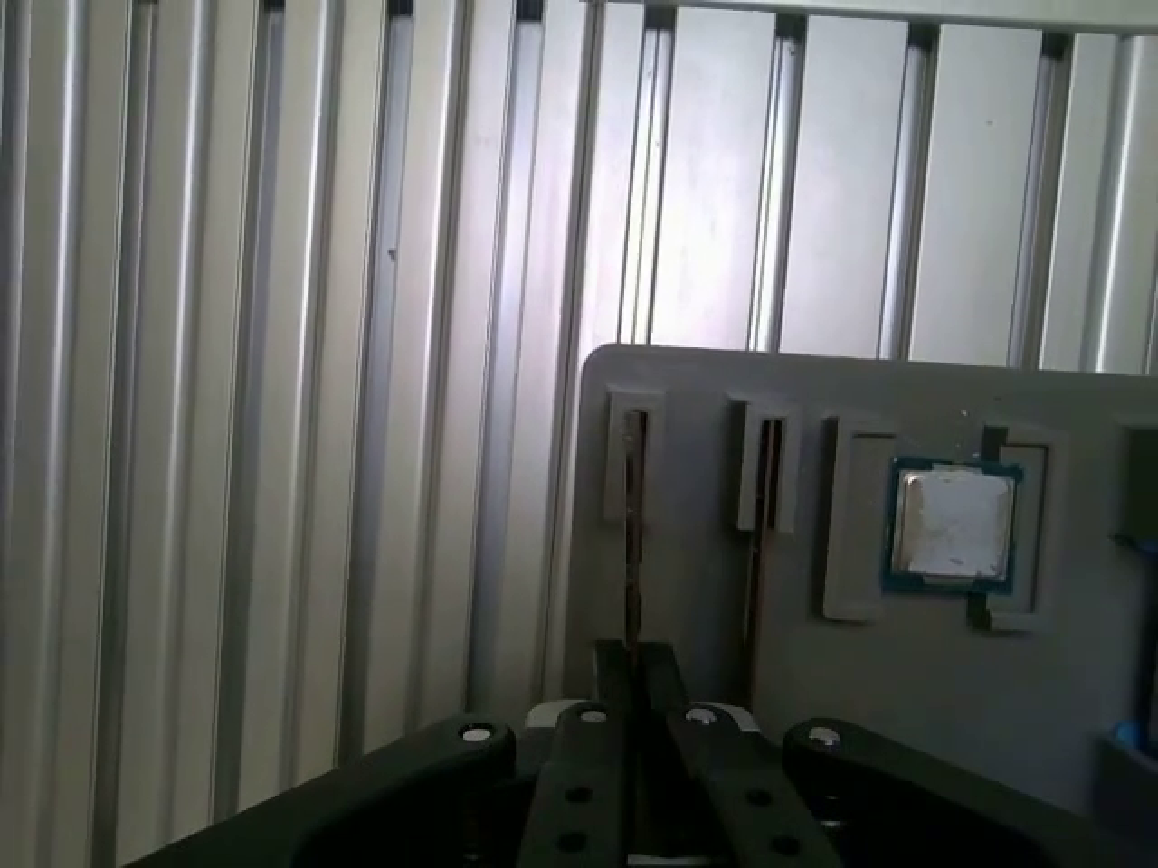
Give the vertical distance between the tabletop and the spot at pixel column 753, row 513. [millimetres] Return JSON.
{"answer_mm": 19}
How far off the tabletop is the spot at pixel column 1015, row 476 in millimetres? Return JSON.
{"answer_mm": 18}
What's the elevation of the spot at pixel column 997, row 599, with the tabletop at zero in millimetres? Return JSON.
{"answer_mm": 15}
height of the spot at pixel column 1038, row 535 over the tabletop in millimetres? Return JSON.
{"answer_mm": 16}
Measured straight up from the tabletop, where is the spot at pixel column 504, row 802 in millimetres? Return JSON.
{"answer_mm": 121}
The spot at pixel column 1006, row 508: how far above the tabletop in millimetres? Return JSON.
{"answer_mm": 19}
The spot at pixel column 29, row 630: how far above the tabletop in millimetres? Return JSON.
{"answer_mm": 0}
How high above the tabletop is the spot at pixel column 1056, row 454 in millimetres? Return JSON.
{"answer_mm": 18}
